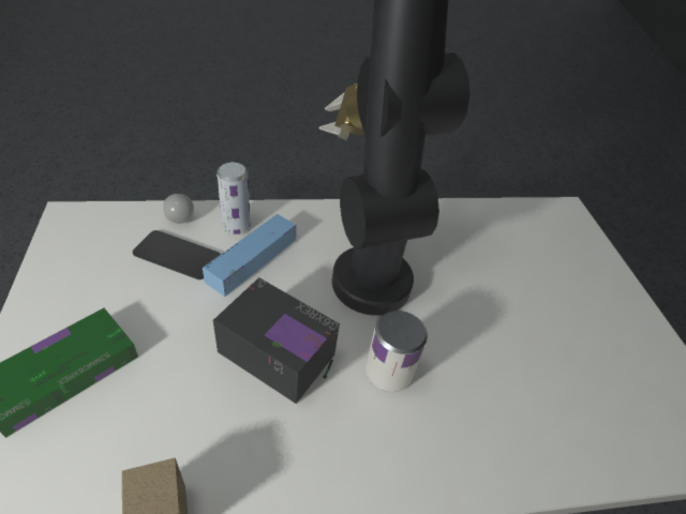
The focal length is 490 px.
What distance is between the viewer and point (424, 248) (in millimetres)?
966

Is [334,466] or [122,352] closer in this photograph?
[334,466]

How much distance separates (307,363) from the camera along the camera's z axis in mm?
666

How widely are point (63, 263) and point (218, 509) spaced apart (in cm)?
50.5

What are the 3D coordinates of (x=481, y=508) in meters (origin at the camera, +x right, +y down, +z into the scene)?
(0.179, 0.324, 0.637)

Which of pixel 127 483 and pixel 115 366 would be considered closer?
pixel 127 483

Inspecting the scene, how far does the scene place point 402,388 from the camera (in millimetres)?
736

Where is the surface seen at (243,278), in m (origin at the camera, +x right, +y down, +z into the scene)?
(-0.172, 0.038, 0.857)

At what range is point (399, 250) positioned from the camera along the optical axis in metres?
0.778

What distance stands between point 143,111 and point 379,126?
2033mm

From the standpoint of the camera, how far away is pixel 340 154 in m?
2.259

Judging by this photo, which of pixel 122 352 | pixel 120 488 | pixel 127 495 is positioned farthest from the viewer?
pixel 122 352

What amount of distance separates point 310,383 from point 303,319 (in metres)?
0.097

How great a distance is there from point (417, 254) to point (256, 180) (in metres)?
1.262

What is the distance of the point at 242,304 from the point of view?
0.723m

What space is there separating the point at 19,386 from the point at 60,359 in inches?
2.20

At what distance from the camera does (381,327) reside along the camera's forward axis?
2.251ft

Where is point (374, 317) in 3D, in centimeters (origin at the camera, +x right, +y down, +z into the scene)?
(5.3, 10.2, 83.6)

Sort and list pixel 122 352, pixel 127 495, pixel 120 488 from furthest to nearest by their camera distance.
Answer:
pixel 122 352 > pixel 120 488 > pixel 127 495

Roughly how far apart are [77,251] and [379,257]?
1.757 ft

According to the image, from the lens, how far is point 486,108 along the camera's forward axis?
2.705m

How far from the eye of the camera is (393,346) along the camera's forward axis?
2.185 feet

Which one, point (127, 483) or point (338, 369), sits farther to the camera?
point (338, 369)
